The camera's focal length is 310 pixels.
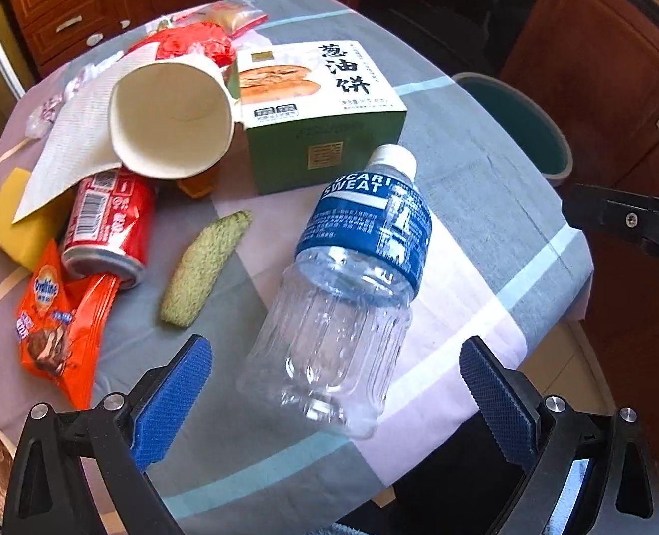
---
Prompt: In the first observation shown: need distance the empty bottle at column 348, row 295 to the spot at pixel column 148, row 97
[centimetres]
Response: around 14 cm

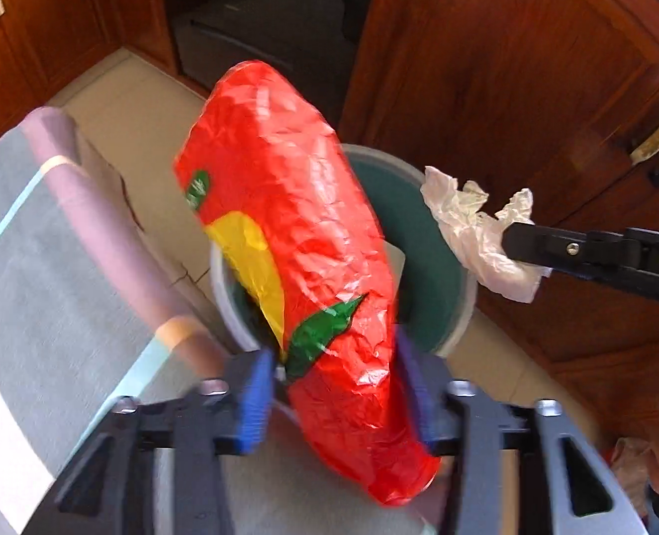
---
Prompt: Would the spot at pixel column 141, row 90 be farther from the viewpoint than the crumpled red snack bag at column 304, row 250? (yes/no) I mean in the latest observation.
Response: yes

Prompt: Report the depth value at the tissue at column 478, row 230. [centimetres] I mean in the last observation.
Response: around 14 cm

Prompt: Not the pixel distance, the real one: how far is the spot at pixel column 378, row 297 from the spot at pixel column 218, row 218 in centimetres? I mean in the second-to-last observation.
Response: around 13 cm

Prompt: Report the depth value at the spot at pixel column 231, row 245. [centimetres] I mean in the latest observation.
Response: around 11 cm

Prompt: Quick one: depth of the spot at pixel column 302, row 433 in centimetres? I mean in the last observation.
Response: around 15 cm

